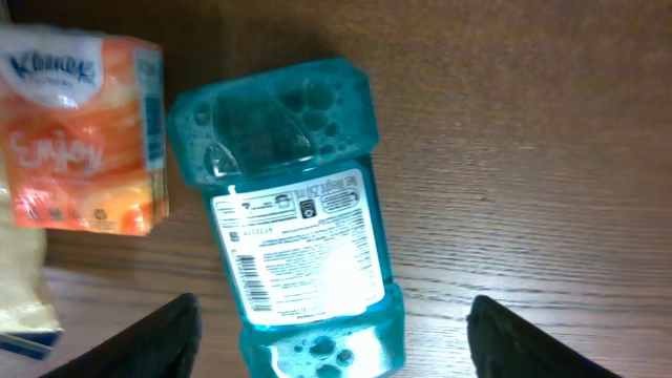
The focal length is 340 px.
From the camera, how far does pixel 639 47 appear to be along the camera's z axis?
15.0 cm

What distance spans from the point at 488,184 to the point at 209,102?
12.9cm

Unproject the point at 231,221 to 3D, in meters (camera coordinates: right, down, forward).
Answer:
(-0.035, 0.012, 0.118)

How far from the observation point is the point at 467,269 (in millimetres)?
172

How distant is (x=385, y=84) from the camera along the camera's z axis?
0.151m

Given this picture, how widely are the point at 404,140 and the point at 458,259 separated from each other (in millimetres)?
67

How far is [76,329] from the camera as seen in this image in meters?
0.174

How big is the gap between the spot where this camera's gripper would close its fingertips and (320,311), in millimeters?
33

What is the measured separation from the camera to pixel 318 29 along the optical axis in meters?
0.145

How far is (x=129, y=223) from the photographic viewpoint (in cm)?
13.5

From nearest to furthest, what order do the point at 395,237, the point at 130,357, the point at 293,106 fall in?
1. the point at 130,357
2. the point at 293,106
3. the point at 395,237

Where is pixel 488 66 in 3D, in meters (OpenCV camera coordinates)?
(0.069, -0.054, 0.150)

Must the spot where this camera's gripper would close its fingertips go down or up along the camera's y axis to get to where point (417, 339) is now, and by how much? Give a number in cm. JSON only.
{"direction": "down", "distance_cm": 4.6}

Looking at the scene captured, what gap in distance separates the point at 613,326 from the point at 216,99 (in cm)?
22.7

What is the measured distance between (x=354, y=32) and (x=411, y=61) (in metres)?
0.028

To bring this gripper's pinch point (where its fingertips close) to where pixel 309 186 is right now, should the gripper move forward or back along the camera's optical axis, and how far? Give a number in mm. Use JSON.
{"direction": "forward", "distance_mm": 20}

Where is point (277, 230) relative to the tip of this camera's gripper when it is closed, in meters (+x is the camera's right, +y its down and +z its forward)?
(-0.019, -0.020, 0.023)

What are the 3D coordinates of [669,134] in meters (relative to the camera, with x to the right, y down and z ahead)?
(0.159, -0.025, 0.159)

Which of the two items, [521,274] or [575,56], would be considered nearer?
[575,56]

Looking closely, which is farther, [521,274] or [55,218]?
[521,274]

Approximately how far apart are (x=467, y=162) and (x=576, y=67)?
63 millimetres

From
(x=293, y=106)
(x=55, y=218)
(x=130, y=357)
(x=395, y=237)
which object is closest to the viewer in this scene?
(x=130, y=357)

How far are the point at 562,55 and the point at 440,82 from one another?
0.056 meters

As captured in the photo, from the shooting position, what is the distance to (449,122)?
0.155 metres

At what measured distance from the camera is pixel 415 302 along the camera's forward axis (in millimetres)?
175

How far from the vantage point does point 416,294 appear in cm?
17.4
